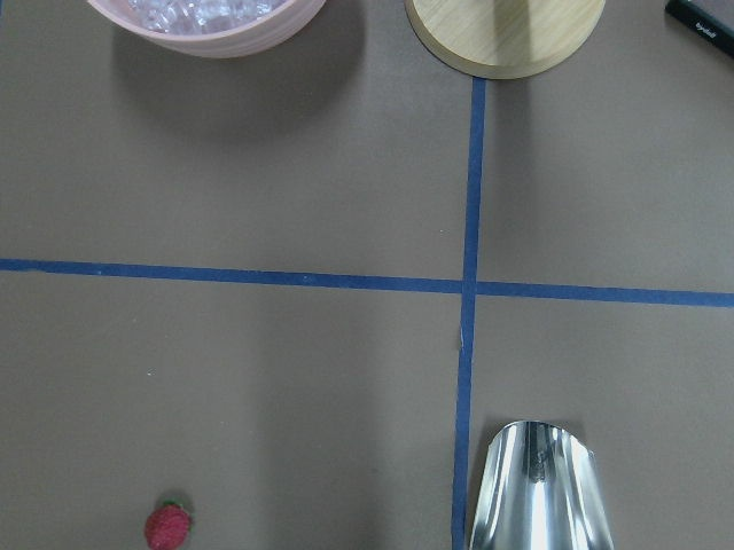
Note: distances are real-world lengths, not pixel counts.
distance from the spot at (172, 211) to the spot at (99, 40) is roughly 155 millimeters
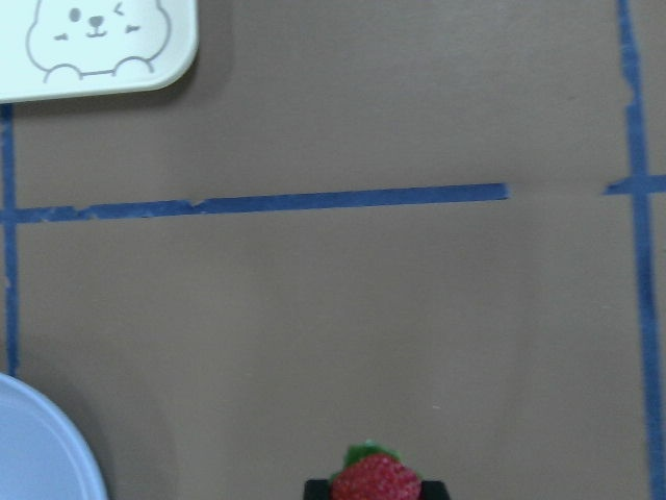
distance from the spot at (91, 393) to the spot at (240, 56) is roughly 237 millimeters
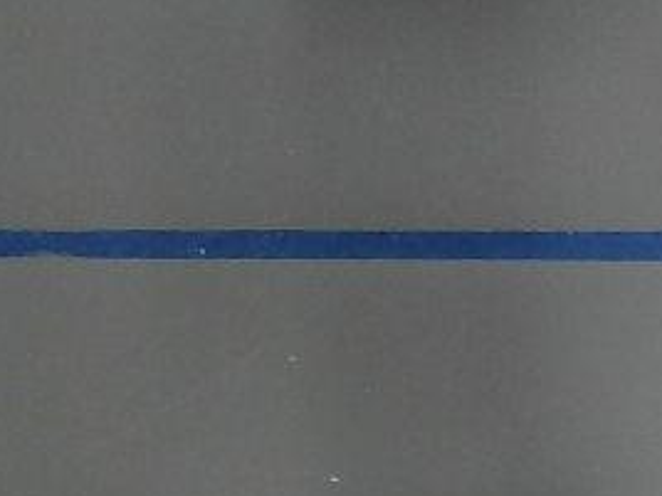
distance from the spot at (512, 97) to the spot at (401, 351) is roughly 93 millimeters
